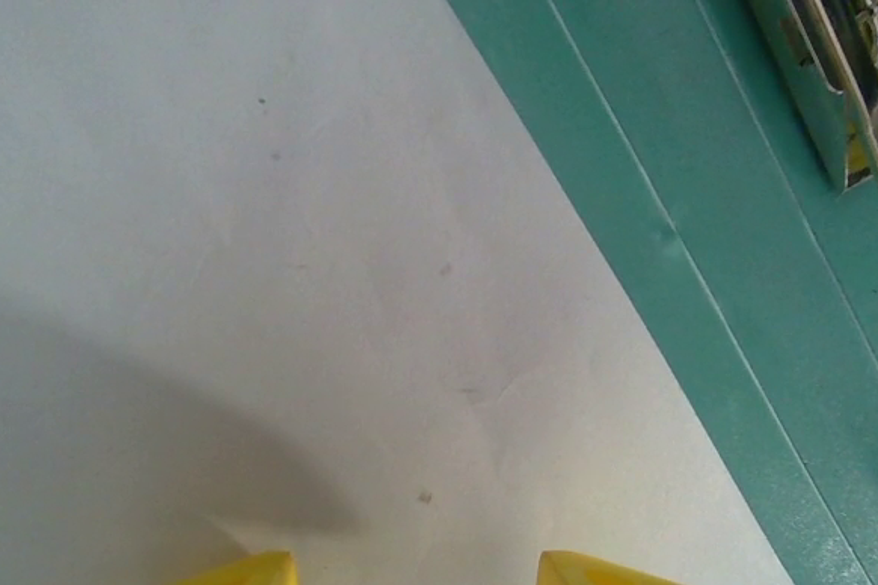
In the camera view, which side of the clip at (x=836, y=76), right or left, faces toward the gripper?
left
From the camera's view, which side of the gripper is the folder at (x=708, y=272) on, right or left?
right
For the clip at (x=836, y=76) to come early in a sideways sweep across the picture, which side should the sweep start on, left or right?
right
